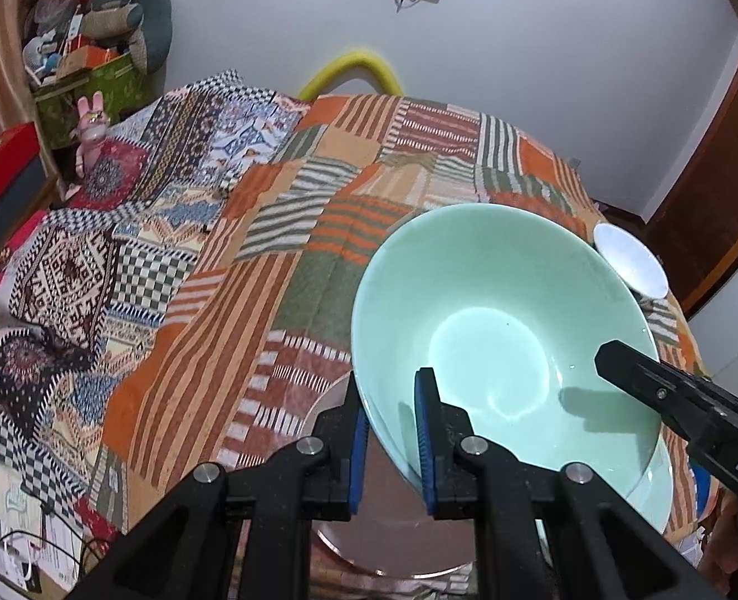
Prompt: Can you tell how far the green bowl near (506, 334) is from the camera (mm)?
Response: 160 millimeters from the camera.

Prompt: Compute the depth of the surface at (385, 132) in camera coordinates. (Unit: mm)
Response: Around 670 millimeters.

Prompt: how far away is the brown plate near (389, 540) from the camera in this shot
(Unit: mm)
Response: 197 millimeters.

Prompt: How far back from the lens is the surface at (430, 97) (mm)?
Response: Around 1344 millimeters.

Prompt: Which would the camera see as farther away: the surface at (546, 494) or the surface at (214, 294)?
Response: That would be the surface at (214, 294).

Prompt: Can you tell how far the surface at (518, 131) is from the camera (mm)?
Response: That's 732 millimeters.

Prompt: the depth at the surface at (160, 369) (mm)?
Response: That's 307 millimeters.

